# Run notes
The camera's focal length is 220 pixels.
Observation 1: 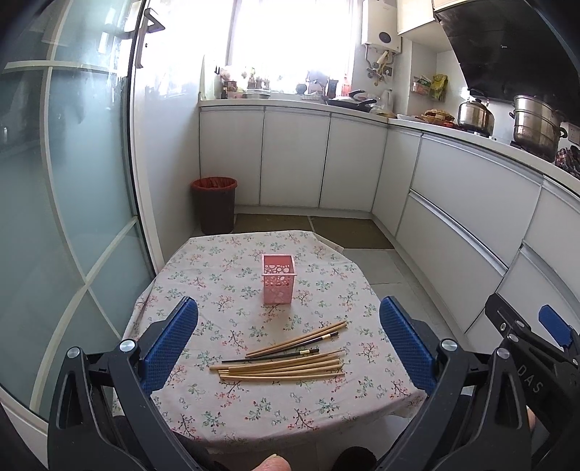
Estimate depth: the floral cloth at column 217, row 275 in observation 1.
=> 60.3 cm
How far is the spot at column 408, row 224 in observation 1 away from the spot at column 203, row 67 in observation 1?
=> 151.1 cm
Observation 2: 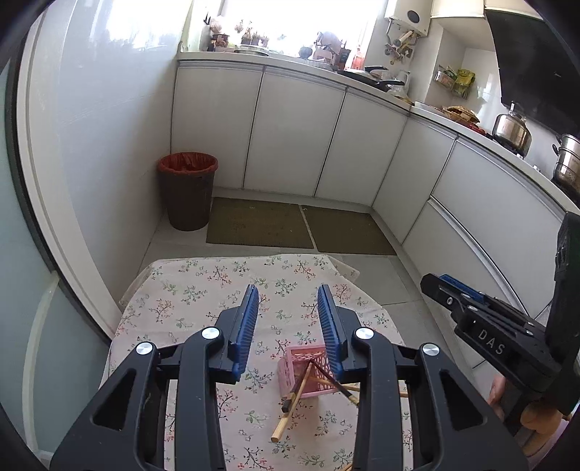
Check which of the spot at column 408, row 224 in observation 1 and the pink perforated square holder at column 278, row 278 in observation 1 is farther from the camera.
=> the spot at column 408, row 224 in observation 1
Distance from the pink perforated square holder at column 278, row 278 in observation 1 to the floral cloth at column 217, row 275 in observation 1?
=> 21.1 cm
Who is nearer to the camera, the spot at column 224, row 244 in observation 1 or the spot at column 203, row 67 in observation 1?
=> the spot at column 224, row 244 in observation 1
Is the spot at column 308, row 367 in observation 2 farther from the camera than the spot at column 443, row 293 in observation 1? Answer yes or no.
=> no
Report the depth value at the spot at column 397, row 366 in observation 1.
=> 38.3 cm
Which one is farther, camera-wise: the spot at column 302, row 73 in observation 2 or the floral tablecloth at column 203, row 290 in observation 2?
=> the spot at column 302, row 73 in observation 2
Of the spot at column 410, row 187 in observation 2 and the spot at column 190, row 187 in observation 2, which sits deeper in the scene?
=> the spot at column 410, row 187 in observation 2
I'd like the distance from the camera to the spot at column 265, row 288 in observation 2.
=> 48.0 cm
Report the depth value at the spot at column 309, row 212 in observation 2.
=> 130.2 cm
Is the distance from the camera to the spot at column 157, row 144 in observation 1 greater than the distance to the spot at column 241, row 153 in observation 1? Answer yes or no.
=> no
